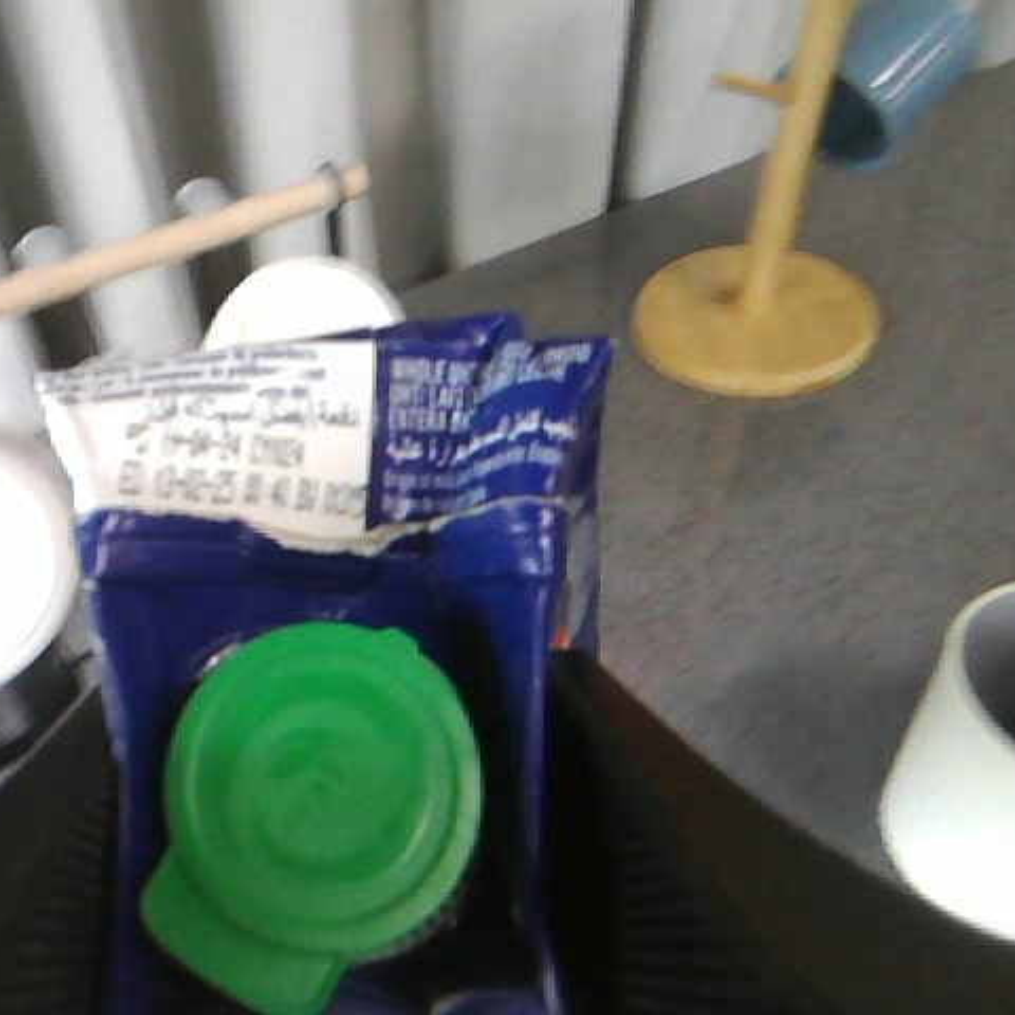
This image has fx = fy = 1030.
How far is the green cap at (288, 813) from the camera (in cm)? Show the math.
Actual size ~ 2.6 cm
Edge pixels: (166, 791), (472, 847)
Size in the image = sqrt((472 - 166)**2 + (847 - 791)**2) = 311 px
Distance = focal length * actual size / size in the image = 1030 * 2.6 / 311 = 8.6 cm
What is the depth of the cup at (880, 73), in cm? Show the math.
Actual size ~ 5.2 cm
Edge pixels: (839, 60), (942, 94)
Size in the image = sqrt((942 - 839)**2 + (94 - 60)**2) = 108 px
Distance = focal length * actual size / size in the image = 1030 * 5.2 / 108 = 49.6 cm
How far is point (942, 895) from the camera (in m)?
0.36
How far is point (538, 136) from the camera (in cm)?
66.5
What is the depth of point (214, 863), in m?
0.09
